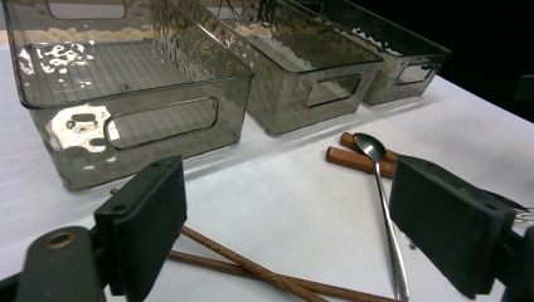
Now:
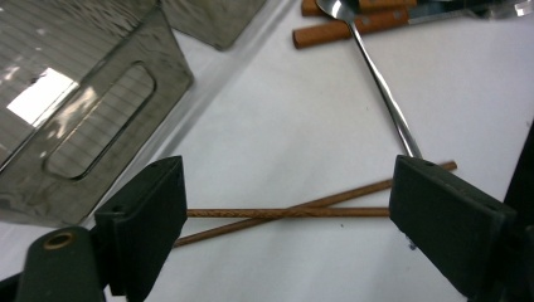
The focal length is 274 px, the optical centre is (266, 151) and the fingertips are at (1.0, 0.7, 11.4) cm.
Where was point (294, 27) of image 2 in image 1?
[331, 145]
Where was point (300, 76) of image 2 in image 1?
[322, 179]
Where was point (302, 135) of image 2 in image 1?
[305, 221]
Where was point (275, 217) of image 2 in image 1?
[252, 272]
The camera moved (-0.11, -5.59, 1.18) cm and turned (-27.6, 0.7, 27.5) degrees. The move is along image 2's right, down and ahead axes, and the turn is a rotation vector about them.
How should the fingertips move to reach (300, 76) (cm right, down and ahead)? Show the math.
Match in image 1: (322, 179)
Lens distortion: small
Corrected for the turn = (322, 179) rotated by (27.6, -0.7, -27.5) degrees = (297, 15)
Parallax in y = 15 - 76 = -61 px
Pixels from centre = 15 - 151 = -136 px
Depth = (focal length · move down - pixels from centre · move ahead) / parallax = (274 · (-5.59) - (-136) · 1.18) / (-61) = (-1531.66 - (-160.48)) / (-61) = -1371.18 / (-61) = 22.5 cm
Right of the camera = (x - centre x) · depth / focal length = (300 - 266) · 22.5 / 274 = 2.8 cm
Down from the camera = (y - centre y) · depth / focal length = (76 - 151) · 22.5 / 274 = -6.2 cm
Offset = (right, down, depth) - fingertips = (2.8, -6.2, 22.5) - (1.0, 0.7, 11.4) = (1.8, -6.9, 11.1) cm
If I closed now, would that point be between the fingertips? no
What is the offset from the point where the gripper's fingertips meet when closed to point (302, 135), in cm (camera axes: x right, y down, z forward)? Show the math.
Match in image 1: (305, 221)
Lens distortion: small
Corrected for the turn = (305, 221) rotated by (27.6, -0.7, -27.5) degrees = (298, 66)
Parallax in y = 66 - 135 = -69 px
Pixels from centre = 66 - 151 = -85 px
Depth = (focal length · move down - pixels from centre · move ahead) / parallax = (274 · (-5.59) - (-85) · 1.18) / (-69) = (-1531.66 - (-100.3)) / (-69) = -1431.36 / (-69) = 20.7 cm
Right of the camera = (x - centre x) · depth / focal length = (302 - 266) · 20.7 / 274 = 2.7 cm
Down from the camera = (y - centre y) · depth / focal length = (135 - 151) · 20.7 / 274 = -1.2 cm
Offset = (right, down, depth) - fingertips = (2.7, -1.2, 20.7) - (1.0, 0.7, 11.4) = (1.7, -1.9, 9.3) cm
If I closed now, would that point be between the fingertips? no
